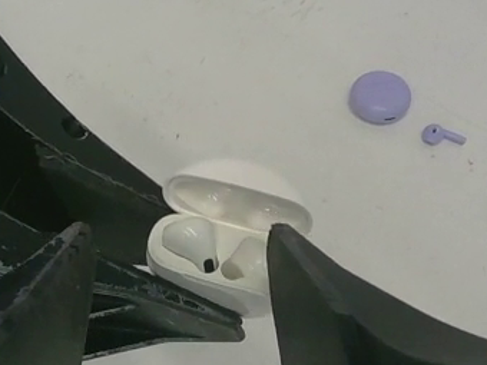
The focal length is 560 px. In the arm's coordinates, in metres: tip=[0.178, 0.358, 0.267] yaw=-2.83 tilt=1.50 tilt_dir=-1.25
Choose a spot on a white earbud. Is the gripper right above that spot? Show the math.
White earbud: at (189, 238)
Going straight down, the gripper lands at: (191, 273)
Offset right in the image ≈ 0.000 m
Offset up in the image ≈ 0.010 m
Image right, in the arm's axes = (cos(yaw), sin(yaw)) = (cos(-2.83), sin(-2.83)) = (-0.952, -0.307)
Image up, in the arm's axes = (-sin(yaw), cos(yaw)) = (0.307, -0.952)
Move = offset right × image right + offset up × image up = 0.000 × (-0.952, -0.307) + 0.010 × (0.307, -0.952) = (0.003, -0.010) m
Target = tip + move = (0.178, 0.358) + (0.003, -0.010) = (0.181, 0.348) m
Length of the move = √(0.003² + (-0.010)²) = 0.010 m
Lined up (within 0.02 m)? 0.010 < 0.02, so yes
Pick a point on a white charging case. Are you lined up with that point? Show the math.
White charging case: at (244, 209)
Going straight down, the gripper lands at: (191, 273)
Offset right in the image ≈ 0.018 m
Offset up in the image ≈ 0.019 m
Image right, in the arm's axes = (cos(yaw), sin(yaw)) = (cos(-2.83), sin(-2.83)) = (-0.952, -0.307)
Image up, in the arm's axes = (-sin(yaw), cos(yaw)) = (0.307, -0.952)
Move = offset right × image right + offset up × image up = 0.018 × (-0.952, -0.307) + 0.019 × (0.307, -0.952) = (-0.011, -0.024) m
Target = tip + move = (0.178, 0.358) + (-0.011, -0.024) = (0.167, 0.334) m
Length of the move = √((-0.011)² + (-0.024)²) = 0.026 m
Lined up (within 0.02 m)? 0.026 ≥ 0.02, so no
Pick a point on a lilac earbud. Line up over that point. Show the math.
Lilac earbud: at (434, 133)
Going straight down, the gripper lands at: (191, 273)
Offset right in the image ≈ 0.174 m
Offset up in the image ≈ 0.209 m
Image right, in the arm's axes = (cos(yaw), sin(yaw)) = (cos(-2.83), sin(-2.83)) = (-0.952, -0.307)
Image up, in the arm's axes = (-sin(yaw), cos(yaw)) = (0.307, -0.952)
Move = offset right × image right + offset up × image up = 0.174 × (-0.952, -0.307) + 0.209 × (0.307, -0.952) = (-0.101, -0.252) m
Target = tip + move = (0.178, 0.358) + (-0.101, -0.252) = (0.077, 0.106) m
Length of the move = √((-0.101)² + (-0.252)²) = 0.271 m
Lined up before the move (within 0.02 m)? 0.271 ≥ 0.02, so no
